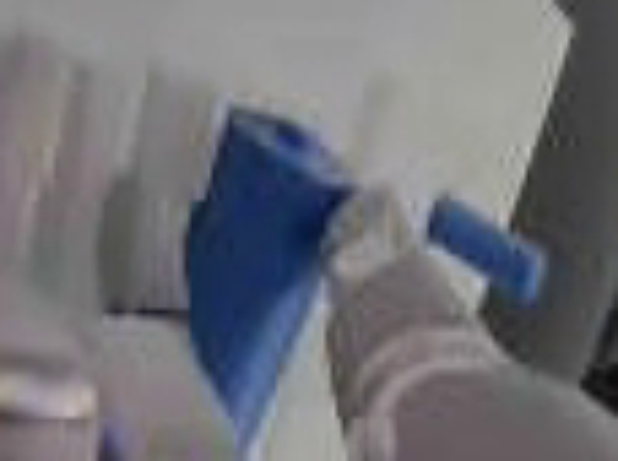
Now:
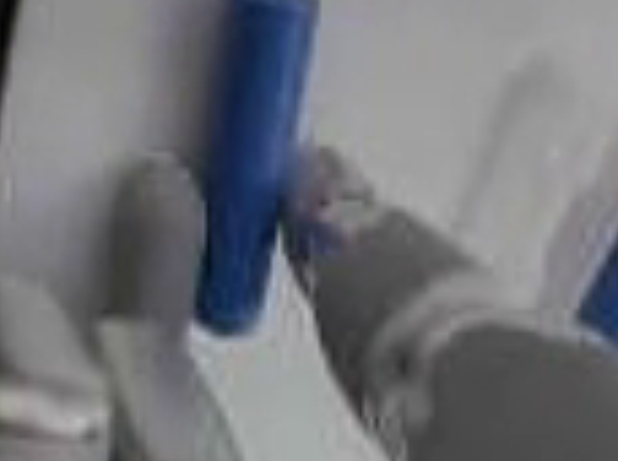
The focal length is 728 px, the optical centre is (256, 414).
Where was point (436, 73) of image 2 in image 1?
out of view
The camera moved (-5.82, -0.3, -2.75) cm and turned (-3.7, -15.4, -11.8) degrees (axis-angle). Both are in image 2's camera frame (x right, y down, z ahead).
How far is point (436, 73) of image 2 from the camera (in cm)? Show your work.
In image 1: out of view, so can't triangulate
Depth by eye ≈ 13.6 cm
